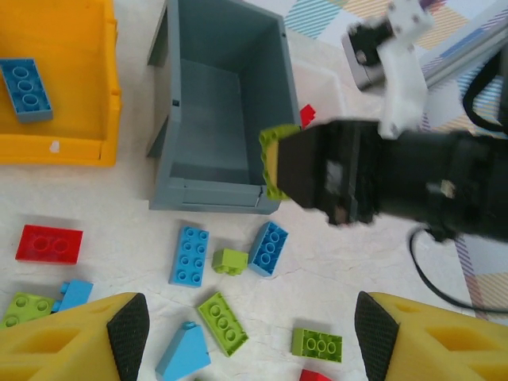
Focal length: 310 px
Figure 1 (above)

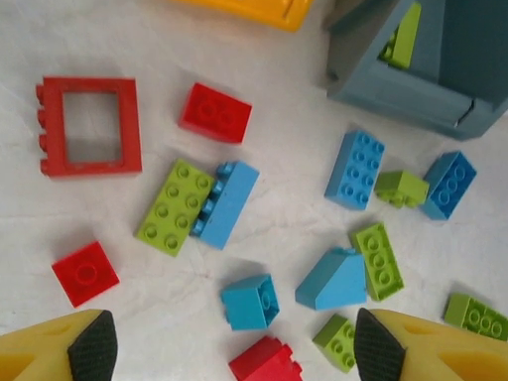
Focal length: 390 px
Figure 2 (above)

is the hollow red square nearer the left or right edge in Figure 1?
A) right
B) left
B)

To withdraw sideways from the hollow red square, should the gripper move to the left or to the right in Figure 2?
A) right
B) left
A)

